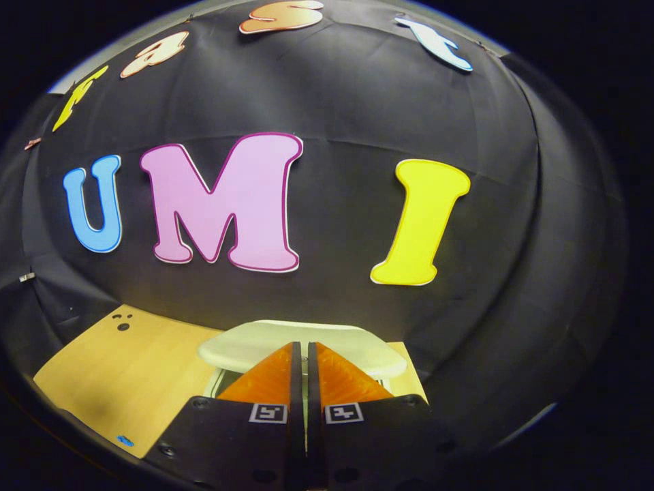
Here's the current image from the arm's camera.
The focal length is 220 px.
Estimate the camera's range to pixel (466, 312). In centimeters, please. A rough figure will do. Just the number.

50

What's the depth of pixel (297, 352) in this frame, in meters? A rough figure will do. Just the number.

0.13

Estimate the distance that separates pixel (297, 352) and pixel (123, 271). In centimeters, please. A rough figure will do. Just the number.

64

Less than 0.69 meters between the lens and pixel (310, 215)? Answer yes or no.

yes

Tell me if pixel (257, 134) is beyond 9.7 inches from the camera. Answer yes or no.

yes

